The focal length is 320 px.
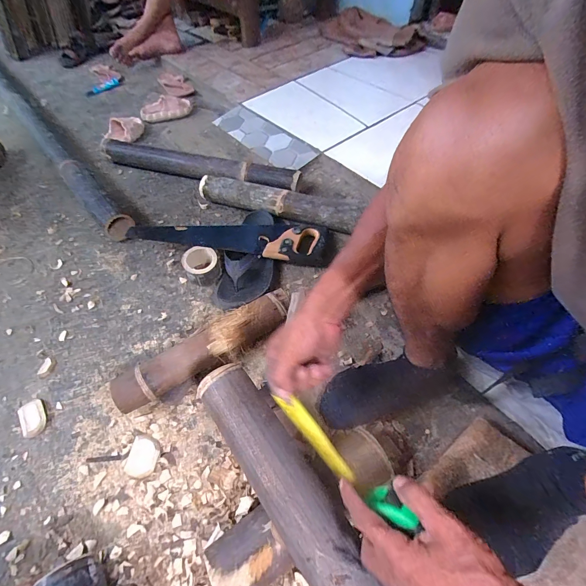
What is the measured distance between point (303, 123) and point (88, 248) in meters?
0.815

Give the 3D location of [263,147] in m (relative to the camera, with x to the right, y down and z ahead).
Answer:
(-0.093, -0.430, 0.934)

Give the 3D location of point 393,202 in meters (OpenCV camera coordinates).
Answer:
(0.075, -0.069, 0.249)

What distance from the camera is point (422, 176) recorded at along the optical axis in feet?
0.702

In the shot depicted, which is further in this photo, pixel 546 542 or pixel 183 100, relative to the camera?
pixel 183 100

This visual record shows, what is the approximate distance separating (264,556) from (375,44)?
153.6cm

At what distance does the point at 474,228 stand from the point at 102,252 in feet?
2.603

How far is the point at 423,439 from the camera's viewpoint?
542 mm

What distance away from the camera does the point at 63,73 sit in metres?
1.224

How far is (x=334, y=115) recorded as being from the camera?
3.776 ft

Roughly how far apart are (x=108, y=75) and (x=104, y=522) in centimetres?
149.9

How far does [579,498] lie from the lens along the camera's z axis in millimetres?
400

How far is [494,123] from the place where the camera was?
0.614 feet

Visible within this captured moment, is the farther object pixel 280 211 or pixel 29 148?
pixel 29 148

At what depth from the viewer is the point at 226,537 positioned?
42.5cm

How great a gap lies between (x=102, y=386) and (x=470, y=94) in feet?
2.150

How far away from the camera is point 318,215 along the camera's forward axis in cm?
75.2

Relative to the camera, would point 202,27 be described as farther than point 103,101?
Yes

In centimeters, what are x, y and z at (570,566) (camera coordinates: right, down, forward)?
(36.5, 36.3, 44.9)

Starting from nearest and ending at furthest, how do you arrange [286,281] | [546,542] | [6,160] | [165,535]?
[546,542] < [165,535] < [286,281] < [6,160]

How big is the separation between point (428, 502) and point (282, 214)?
0.626m

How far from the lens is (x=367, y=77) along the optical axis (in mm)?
1236

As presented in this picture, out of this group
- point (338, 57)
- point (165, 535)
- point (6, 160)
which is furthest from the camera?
point (338, 57)
